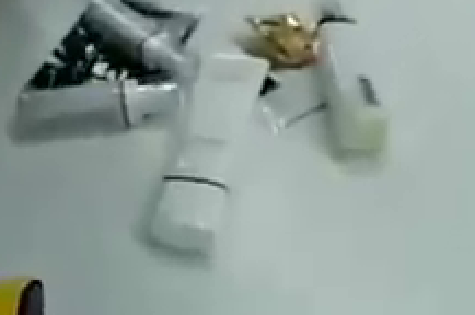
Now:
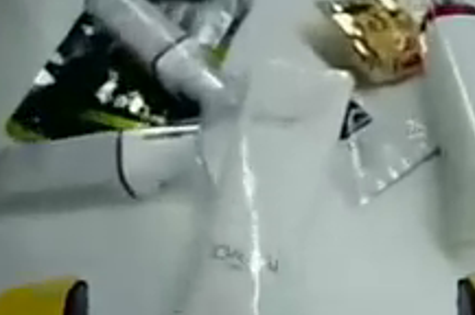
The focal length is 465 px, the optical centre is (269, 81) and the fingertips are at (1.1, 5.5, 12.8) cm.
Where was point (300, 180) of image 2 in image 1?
[237, 112]
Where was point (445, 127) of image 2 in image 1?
[329, 91]
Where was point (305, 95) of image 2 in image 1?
[238, 70]
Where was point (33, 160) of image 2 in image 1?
[56, 99]
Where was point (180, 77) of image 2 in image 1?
[157, 55]
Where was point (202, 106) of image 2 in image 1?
[171, 73]
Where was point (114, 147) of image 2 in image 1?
[118, 86]
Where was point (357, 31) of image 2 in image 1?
[272, 35]
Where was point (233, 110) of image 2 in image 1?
[191, 77]
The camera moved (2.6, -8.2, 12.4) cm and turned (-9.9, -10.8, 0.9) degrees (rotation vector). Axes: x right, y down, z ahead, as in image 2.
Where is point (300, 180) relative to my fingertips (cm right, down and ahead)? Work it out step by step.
Match in image 1: (237, 112)
Lens distortion: small
With the camera's turn undone = (237, 112) rotated by (9.9, 10.8, -0.9) degrees = (325, 31)
Parallax in y = 31 - 180 = -149 px
Pixels from centre = 31 - 81 = -50 px
Depth = (focal length * move down - pixels from centre * move ahead) / parallax = (465 * (-8.2) - (-50) * 12.4) / (-149) = (-3813 - (-620)) / (-149) = -3193 / (-149) = 21.4 cm
Right of the camera = (x - centre x) * depth / focal length = (300 - 269) * 21.4 / 465 = 1.4 cm
Down from the camera = (y - centre y) * depth / focal length = (180 - 81) * 21.4 / 465 = 4.6 cm
From the fingertips = (right, down, depth) - fingertips = (1.4, 4.6, 21.4) - (1.1, 5.5, 12.8) = (0.3, -0.9, 8.6) cm
Between the fingers? no
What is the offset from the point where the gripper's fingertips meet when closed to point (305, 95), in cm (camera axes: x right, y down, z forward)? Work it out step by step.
Match in image 1: (238, 70)
Lens distortion: small
With the camera's turn undone = (238, 70) rotated by (9.9, 10.8, -0.9) degrees = (326, -12)
Parallax in y = -12 - 95 = -107 px
Pixels from centre = -12 - 81 = -93 px
Depth = (focal length * move down - pixels from centre * move ahead) / parallax = (465 * (-8.2) - (-93) * 12.4) / (-107) = (-3813 - (-1153.2)) / (-107) = -2659.8 / (-107) = 24.9 cm
Right of the camera = (x - centre x) * depth / focal length = (305 - 269) * 24.9 / 465 = 1.9 cm
Down from the camera = (y - centre y) * depth / focal length = (95 - 81) * 24.9 / 465 = 0.7 cm
From the fingertips = (right, down, depth) - fingertips = (1.9, 0.7, 24.9) - (1.1, 5.5, 12.8) = (0.8, -4.8, 12.1) cm
Between the fingers? no
